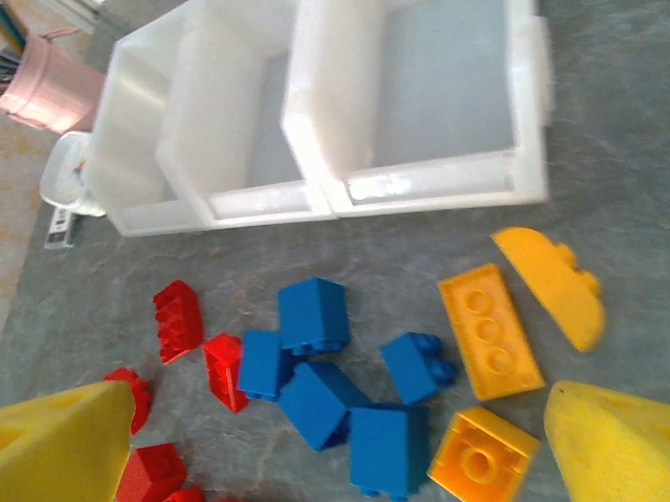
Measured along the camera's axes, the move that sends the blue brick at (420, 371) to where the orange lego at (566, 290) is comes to 6 cm right, 4 cm up and 3 cm back.
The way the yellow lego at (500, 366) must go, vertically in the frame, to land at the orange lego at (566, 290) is up.
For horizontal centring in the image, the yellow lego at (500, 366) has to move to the left.
